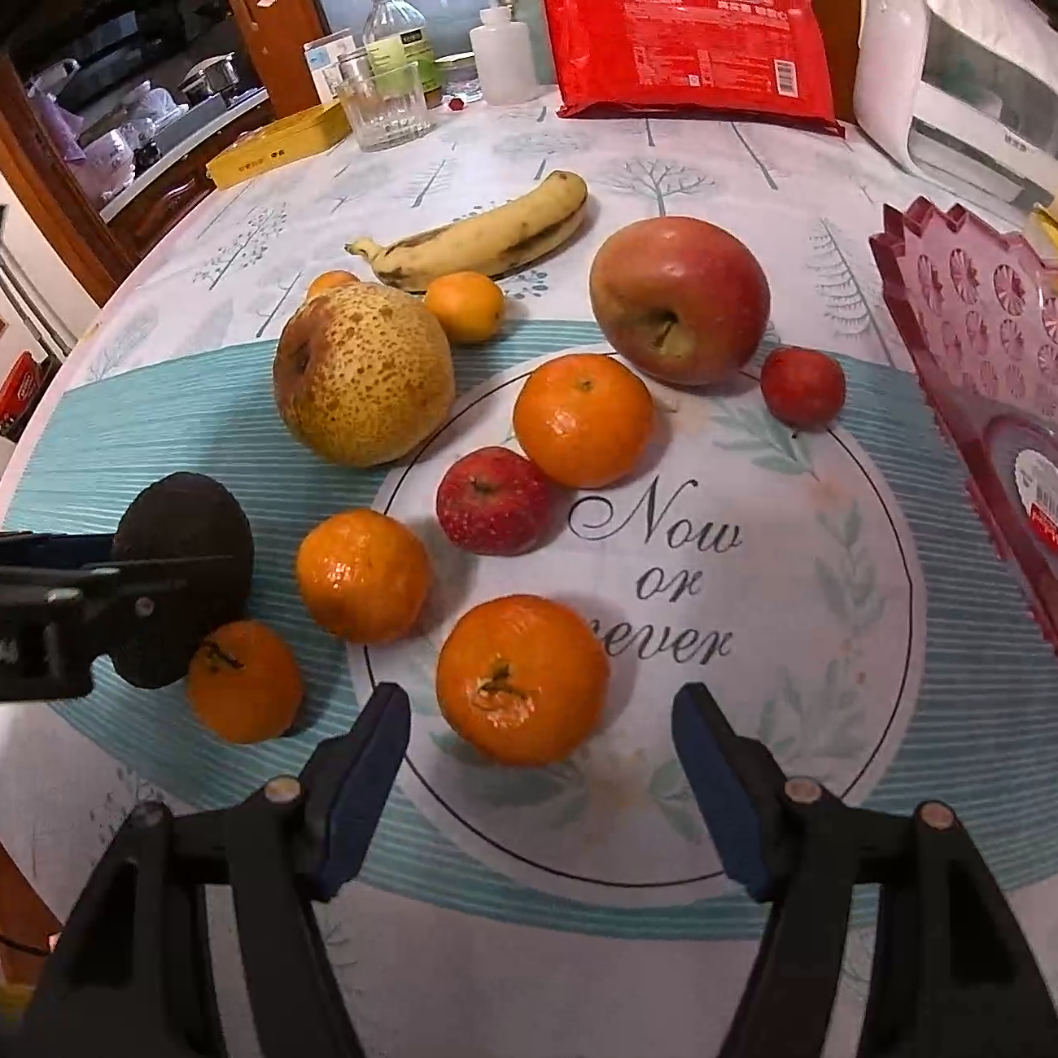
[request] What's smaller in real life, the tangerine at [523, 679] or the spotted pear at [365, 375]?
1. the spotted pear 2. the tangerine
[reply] 2
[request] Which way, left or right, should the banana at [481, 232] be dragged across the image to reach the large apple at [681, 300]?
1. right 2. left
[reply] 1
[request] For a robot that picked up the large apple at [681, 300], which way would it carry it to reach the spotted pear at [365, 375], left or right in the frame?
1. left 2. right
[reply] 1
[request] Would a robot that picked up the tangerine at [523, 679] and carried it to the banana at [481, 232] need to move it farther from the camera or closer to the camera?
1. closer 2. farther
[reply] 2
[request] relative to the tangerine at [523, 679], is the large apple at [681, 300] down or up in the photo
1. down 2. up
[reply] 2
